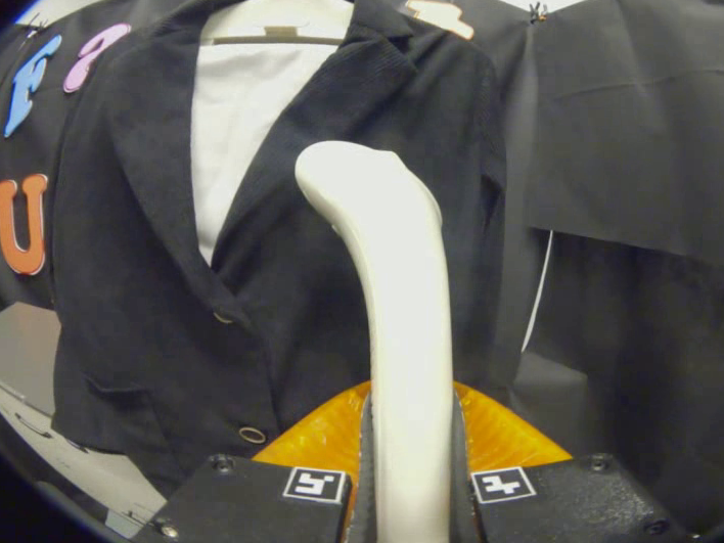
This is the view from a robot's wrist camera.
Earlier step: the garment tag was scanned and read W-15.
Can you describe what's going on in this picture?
A gripper with orange fingers is holding a smooth, white, curved object upright in front of a hanging dark jacket. Something white shows through the jacket's open neckline. Colourful letters, including a blue F and an orange U, are on the dark backdrop to the left.
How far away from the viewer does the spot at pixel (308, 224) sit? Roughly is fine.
21 cm
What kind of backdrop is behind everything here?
Dark sheets of material hang as a backdrop, with some colourful letters on the left.
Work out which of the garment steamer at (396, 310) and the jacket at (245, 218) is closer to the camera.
The garment steamer
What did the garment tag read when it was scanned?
It read W-15.
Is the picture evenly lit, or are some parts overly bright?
The white curved object looks very bright and washed out, while the dark fabric shows much less detail.
